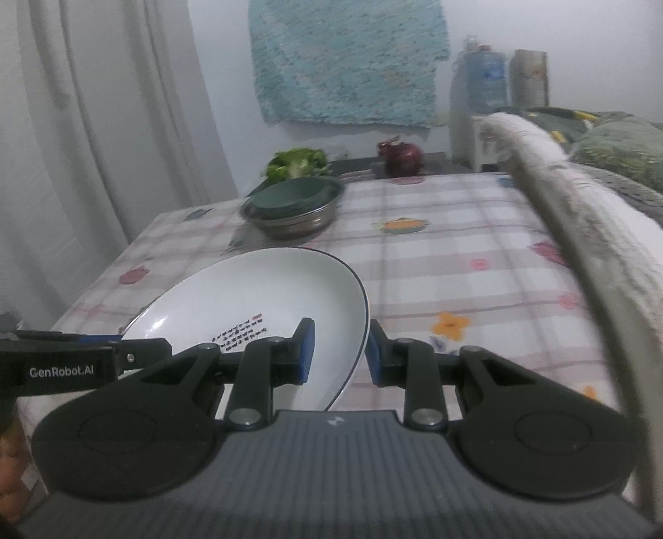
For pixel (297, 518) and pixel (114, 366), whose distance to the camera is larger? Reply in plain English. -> Pixel (114, 366) is the more distant one.
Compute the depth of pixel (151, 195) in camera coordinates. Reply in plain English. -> I'd estimate 145 cm.
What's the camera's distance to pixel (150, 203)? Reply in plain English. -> Estimated at 145 cm.
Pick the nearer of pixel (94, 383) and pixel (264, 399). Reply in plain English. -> Closer: pixel (264, 399)
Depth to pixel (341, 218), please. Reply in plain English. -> The depth is 48 cm.
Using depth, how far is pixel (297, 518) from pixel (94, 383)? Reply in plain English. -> They're about 14 cm apart.
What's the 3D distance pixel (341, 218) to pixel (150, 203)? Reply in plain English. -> I get 142 cm.
